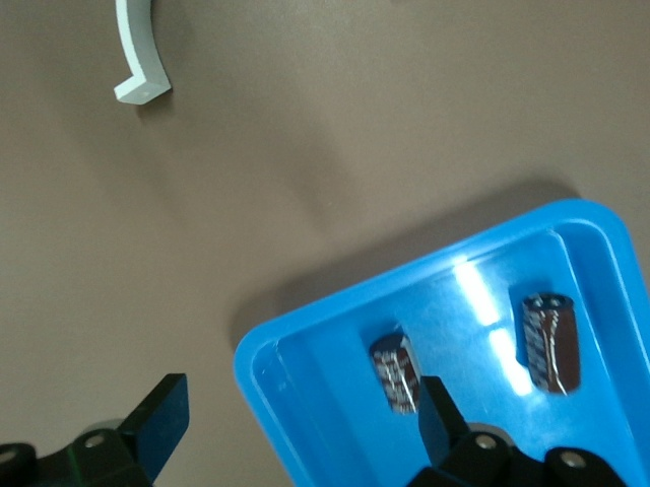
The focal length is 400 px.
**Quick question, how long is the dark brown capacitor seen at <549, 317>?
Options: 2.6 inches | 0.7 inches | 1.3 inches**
2.6 inches

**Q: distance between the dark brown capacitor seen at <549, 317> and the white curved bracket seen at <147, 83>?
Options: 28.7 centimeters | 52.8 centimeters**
28.7 centimeters

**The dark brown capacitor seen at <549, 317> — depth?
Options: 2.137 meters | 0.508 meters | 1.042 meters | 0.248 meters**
0.248 meters

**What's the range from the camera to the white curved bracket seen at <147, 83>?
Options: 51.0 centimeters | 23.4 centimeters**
23.4 centimeters

